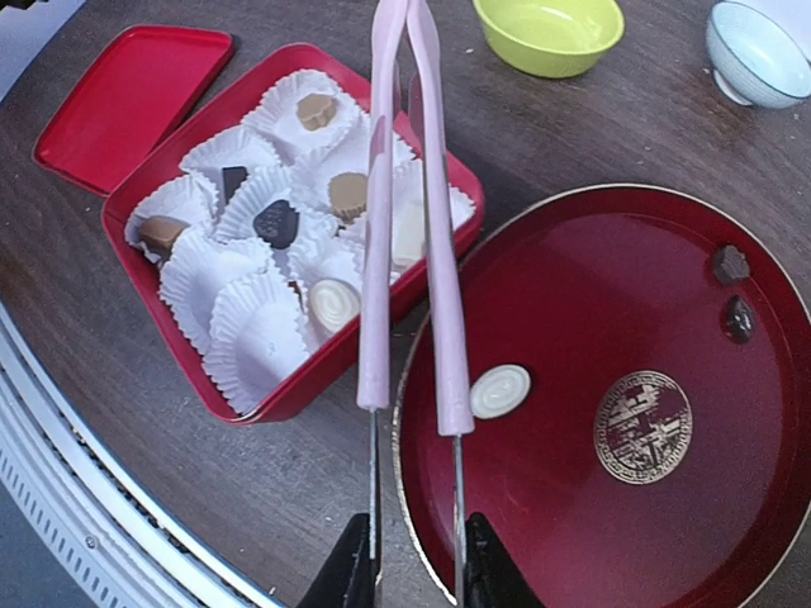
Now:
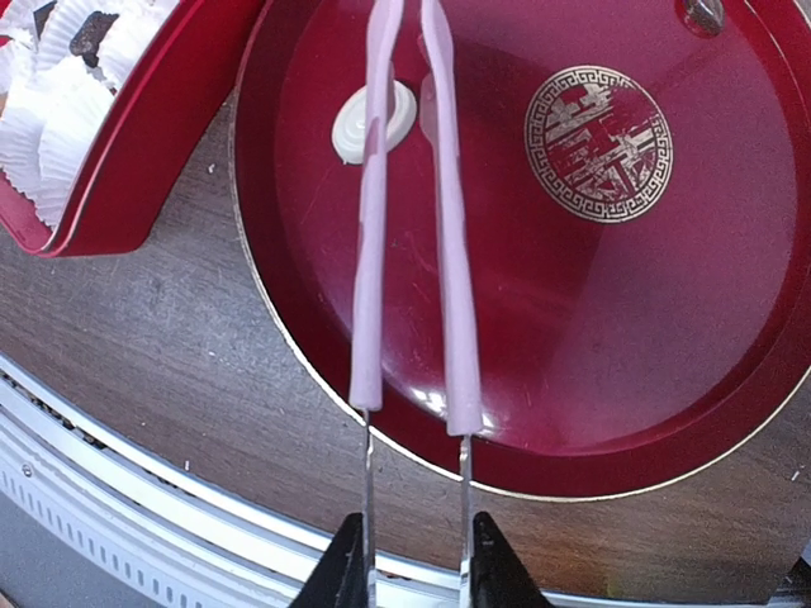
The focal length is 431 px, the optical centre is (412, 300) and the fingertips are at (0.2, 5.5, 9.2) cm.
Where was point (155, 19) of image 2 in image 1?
[346, 247]
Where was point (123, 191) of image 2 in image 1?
[301, 392]
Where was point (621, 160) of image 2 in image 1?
[654, 441]
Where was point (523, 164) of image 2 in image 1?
[589, 439]
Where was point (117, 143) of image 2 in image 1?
[311, 371]
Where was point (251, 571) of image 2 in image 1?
out of view
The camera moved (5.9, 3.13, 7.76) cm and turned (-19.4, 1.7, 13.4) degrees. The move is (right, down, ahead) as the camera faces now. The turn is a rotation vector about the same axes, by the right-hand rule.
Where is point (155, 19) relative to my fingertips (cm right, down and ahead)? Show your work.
Match in image 1: (346, 247)
Lens distortion: too large to triangulate
Depth by eye ≈ 14.9 cm
Right of the camera ≈ -12.3 cm
Down from the camera ≈ -13.4 cm
From the fingertips = (right, down, depth) − fingertips = (-12.3, -13.4, 14.9) − (0.2, 5.5, 9.2) = (-12.5, -18.9, 5.7) cm
Is that point where the fingertips would close? no
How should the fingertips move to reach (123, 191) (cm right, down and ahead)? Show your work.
Match in image 1: (301, 392)
Lens distortion: too large to triangulate
Depth by eye ≈ 14.7 cm
Right of the camera ≈ -12.0 cm
Down from the camera ≈ -4.5 cm
From the fingertips = (right, down, depth) − fingertips = (-12.0, -4.5, 14.7) − (0.2, 5.5, 9.2) = (-12.2, -10.0, 5.5) cm
Is that point where the fingertips would close? no
